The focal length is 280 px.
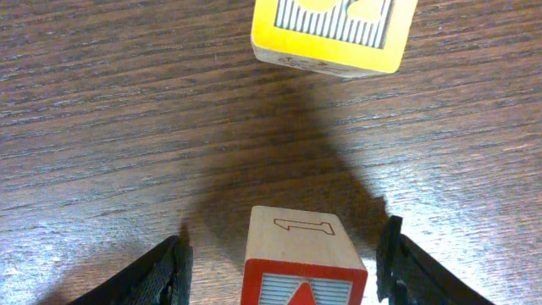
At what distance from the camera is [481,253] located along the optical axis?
0.098 metres

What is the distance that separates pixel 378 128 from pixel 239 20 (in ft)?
0.176

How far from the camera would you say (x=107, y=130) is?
8.6 cm

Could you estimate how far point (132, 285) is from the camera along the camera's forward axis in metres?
0.061

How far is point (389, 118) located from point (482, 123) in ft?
0.099

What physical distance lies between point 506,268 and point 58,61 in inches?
6.54

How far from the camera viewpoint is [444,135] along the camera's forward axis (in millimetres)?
88

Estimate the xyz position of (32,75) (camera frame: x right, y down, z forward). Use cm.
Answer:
(-7.1, -2.3, 8.2)

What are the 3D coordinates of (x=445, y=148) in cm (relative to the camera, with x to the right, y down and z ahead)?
(5.7, -0.1, 8.9)

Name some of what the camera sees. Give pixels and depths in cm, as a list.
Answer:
- red block [306,253]: 7.0 cm
- yellow block [334,30]: 5.2 cm

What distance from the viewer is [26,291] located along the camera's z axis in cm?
10.0

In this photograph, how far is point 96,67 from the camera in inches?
3.22

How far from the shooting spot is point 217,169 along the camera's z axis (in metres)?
0.090

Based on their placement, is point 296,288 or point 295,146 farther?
point 295,146

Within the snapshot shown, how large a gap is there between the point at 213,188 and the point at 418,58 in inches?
2.98

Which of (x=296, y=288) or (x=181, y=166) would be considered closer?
(x=296, y=288)

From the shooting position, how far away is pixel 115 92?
8.4cm
